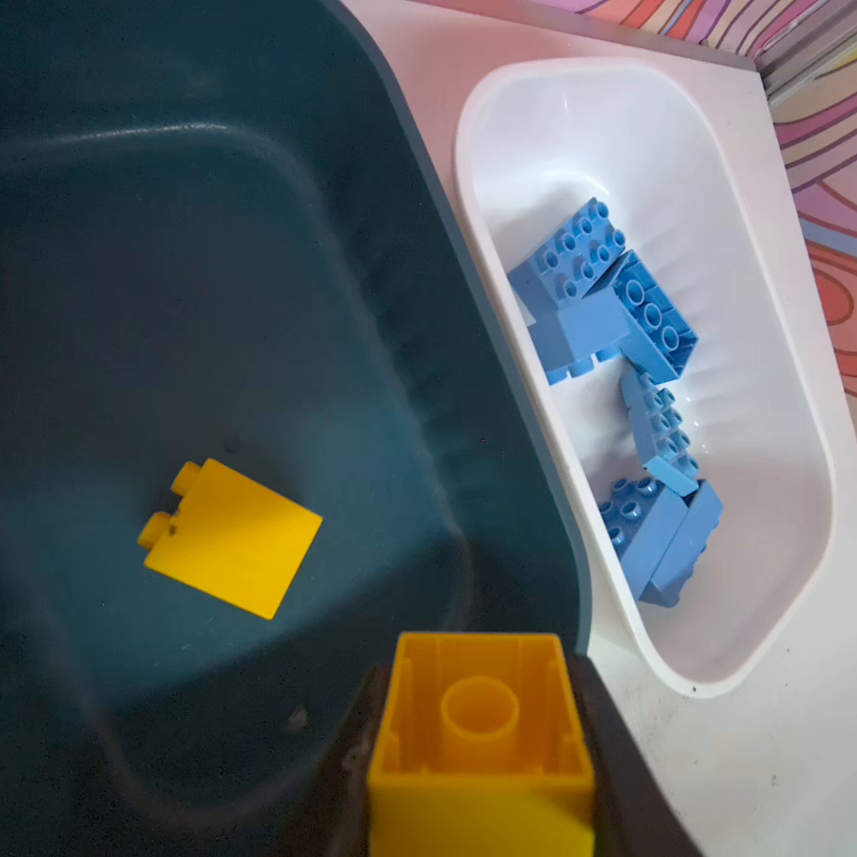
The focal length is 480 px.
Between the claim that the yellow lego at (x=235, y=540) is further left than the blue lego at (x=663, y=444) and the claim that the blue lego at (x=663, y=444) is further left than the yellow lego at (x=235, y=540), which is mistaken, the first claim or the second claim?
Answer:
the second claim
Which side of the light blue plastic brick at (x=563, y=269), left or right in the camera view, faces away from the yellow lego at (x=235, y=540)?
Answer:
right
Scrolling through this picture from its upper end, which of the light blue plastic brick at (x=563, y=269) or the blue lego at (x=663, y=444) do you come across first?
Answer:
the light blue plastic brick
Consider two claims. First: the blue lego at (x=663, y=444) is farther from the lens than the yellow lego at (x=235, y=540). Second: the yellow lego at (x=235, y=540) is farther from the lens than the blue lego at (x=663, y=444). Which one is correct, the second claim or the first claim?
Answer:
the first claim
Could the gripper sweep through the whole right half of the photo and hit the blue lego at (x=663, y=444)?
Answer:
yes
